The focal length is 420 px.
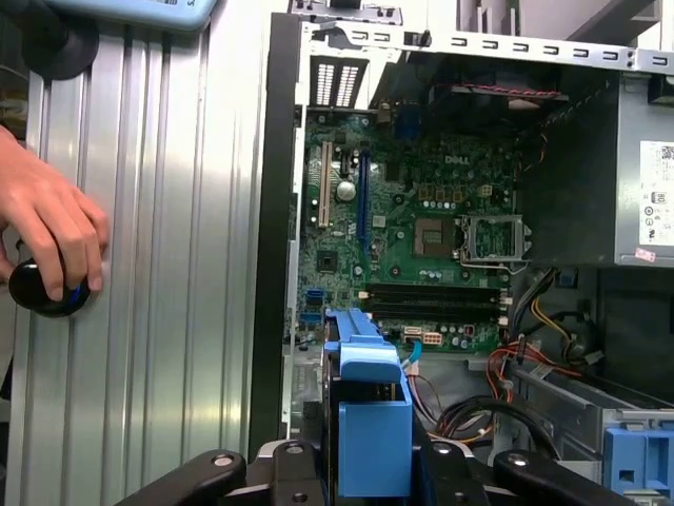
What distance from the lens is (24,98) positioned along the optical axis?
1.254 meters

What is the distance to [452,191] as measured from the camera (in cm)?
44.3

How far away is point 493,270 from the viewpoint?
1.446 ft

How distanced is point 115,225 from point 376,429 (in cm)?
41.1

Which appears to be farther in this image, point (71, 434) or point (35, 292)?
point (71, 434)

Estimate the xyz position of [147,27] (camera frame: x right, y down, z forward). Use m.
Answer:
(-0.203, -0.247, 0.441)

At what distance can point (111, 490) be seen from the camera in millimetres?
427

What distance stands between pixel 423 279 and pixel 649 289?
210 millimetres

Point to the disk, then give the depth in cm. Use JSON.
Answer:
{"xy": [370, 405], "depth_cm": 11.4}

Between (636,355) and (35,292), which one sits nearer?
(35,292)

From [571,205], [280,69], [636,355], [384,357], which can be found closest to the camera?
[384,357]

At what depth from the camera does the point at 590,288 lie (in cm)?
46.1

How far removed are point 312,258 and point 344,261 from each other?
0.034 meters

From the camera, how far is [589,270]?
459 millimetres

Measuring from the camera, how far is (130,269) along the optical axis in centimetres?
43.5

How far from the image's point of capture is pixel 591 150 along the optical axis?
337 mm

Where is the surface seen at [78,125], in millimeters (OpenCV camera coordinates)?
(-272, -140, 433)

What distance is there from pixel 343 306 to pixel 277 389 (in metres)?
0.172
